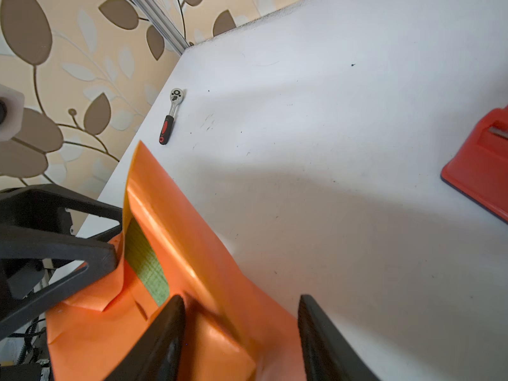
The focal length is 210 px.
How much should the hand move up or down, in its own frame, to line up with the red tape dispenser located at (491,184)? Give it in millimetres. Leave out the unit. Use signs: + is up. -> 30
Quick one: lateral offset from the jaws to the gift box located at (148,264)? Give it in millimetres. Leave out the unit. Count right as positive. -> -52
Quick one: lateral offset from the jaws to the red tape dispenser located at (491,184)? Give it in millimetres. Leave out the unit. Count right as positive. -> 154
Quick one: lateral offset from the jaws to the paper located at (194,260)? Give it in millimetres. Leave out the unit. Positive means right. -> -19
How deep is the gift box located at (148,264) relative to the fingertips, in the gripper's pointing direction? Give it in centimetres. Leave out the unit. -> 2.8
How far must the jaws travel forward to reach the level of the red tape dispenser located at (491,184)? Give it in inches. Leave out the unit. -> 2.1
